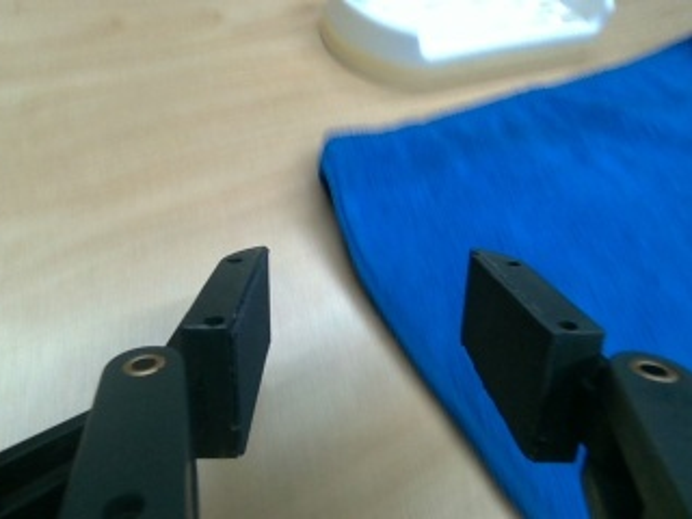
the point at (288,85) or the point at (100,388) farther away: The point at (288,85)
distance between the point at (533,238) and the point at (178,338): 13.5 centimeters
depth reading for the point at (42,349): 10.9 centimeters
the point at (533,238) z distance from camera: 16.9 centimeters
